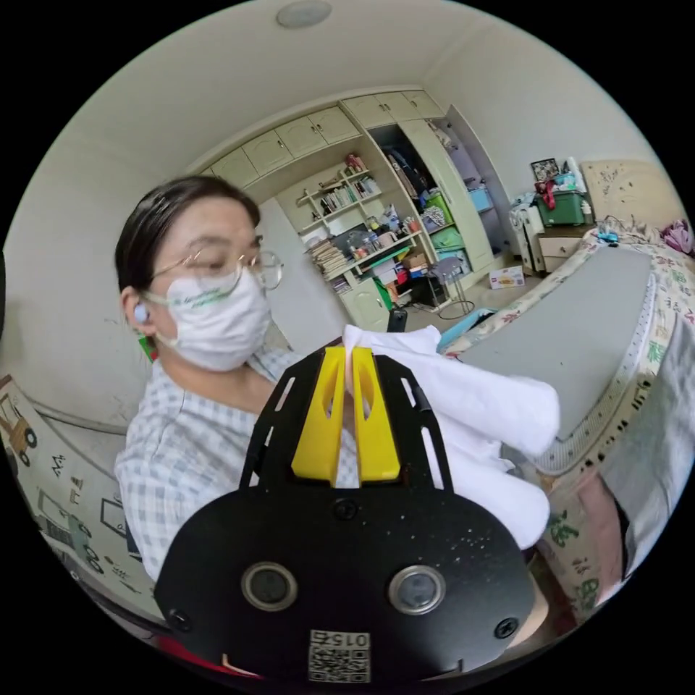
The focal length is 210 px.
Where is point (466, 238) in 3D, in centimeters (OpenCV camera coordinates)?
(217.8, -204.3, 287.7)

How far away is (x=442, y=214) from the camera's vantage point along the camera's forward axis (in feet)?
9.013

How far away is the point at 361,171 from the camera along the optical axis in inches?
111.09

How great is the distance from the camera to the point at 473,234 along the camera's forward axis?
2.851 metres

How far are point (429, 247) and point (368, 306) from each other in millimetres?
1453

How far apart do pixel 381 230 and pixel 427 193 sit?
1078mm

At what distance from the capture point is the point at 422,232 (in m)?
2.829

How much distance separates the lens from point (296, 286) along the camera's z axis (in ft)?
12.063

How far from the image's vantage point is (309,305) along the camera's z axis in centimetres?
385.7

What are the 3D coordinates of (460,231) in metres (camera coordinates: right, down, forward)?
(2.045, -2.136, 2.824)

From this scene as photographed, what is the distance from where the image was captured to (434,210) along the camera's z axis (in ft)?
8.934

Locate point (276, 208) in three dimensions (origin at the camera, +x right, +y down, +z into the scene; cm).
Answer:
(-122.6, -270.3, 311.8)

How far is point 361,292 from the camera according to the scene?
3.125 m

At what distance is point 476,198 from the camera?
2648 mm
